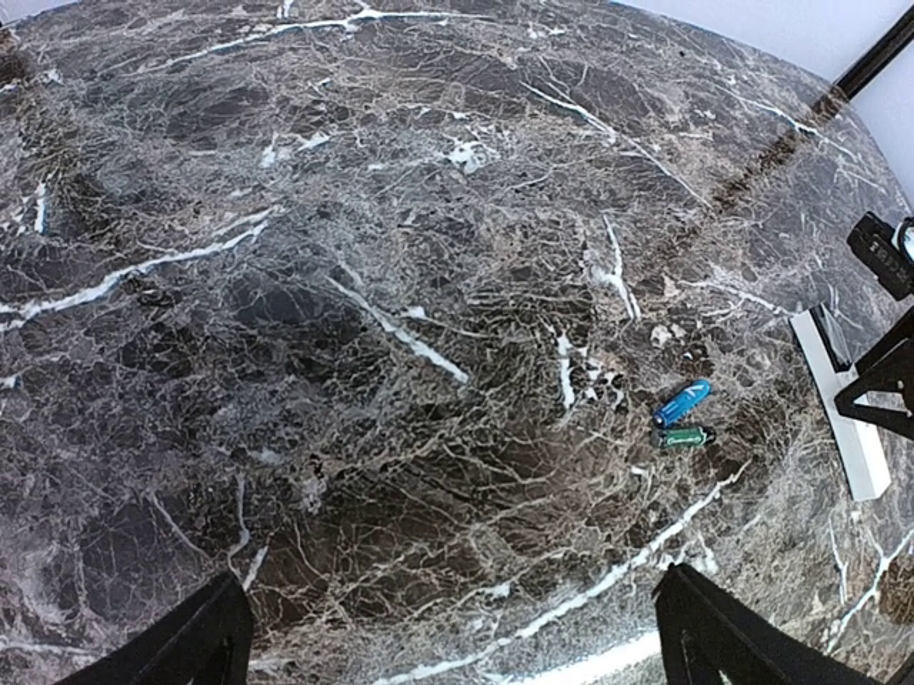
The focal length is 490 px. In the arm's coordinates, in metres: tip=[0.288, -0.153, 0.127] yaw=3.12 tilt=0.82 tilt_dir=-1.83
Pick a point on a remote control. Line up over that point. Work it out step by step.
Remote control: pixel (861, 463)
Going straight down, the gripper lands at: (391, 563)
Error right in the picture ≈ 0.334 m
Error up in the picture ≈ 0.027 m
Picture right, in the arm's axes = (cos(yaw), sin(yaw)) = (cos(3.12), sin(3.12)) = (-1.000, 0.022)
Picture up, in the arm's axes = (-sin(yaw), cos(yaw)) = (-0.022, -1.000)
Move = error right × picture right + error up × picture up = 0.334 × (-1.000, 0.022) + 0.027 × (-0.022, -1.000) = (-0.335, -0.020) m
Target = tip + move = (0.288, -0.153) + (-0.335, -0.020) = (-0.047, -0.173) m
Distance to move = √((-0.335)² + (-0.020)²) = 0.336 m
Already lined up (within 0.02 m)? 0.336 ≥ 0.02, so no
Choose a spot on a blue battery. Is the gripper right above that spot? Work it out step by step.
Blue battery: pixel (681, 401)
Going straight down, the gripper lands at: (391, 563)
Error right in the picture ≈ 0.155 m
Error up in the picture ≈ 0.075 m
Picture right, in the arm's axes = (cos(yaw), sin(yaw)) = (cos(3.12), sin(3.12)) = (-1.000, 0.022)
Picture up, in the arm's axes = (-sin(yaw), cos(yaw)) = (-0.022, -1.000)
Move = error right × picture right + error up × picture up = 0.155 × (-1.000, 0.022) + 0.075 × (-0.022, -1.000) = (-0.157, -0.072) m
Target = tip + move = (0.288, -0.153) + (-0.157, -0.072) = (0.131, -0.225) m
Distance to move = √((-0.157)² + (-0.072)²) = 0.173 m
Lined up (within 0.02 m)? 0.173 ≥ 0.02, so no
